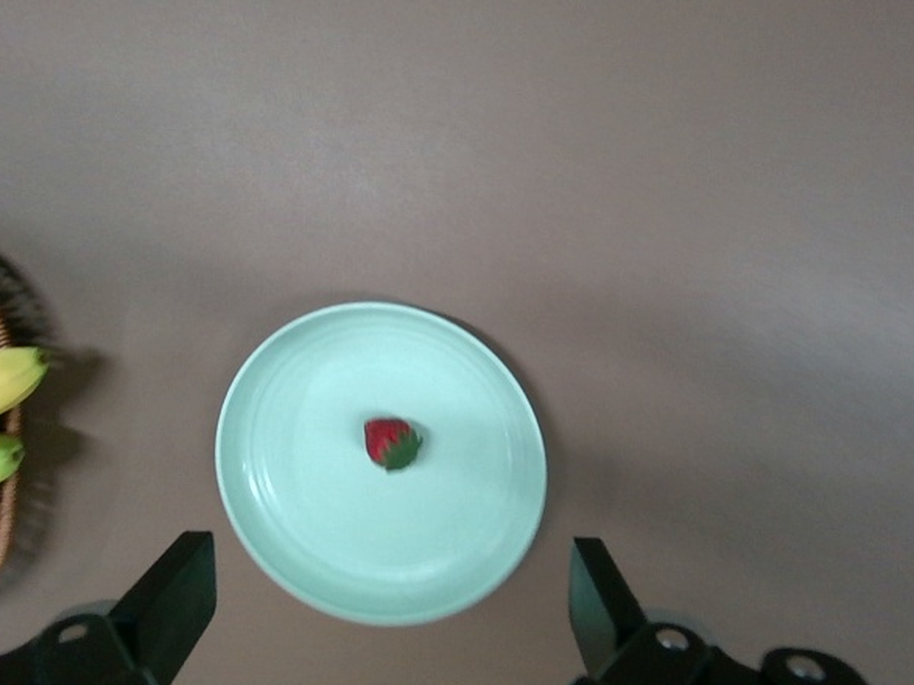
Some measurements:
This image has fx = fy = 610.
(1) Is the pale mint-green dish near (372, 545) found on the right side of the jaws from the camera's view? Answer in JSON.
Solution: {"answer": false}
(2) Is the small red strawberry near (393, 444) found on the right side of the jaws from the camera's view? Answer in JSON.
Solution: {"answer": false}
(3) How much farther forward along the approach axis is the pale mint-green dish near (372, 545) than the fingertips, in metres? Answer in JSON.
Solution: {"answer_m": 0.213}
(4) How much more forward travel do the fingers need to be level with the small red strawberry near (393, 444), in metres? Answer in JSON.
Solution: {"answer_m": 0.178}
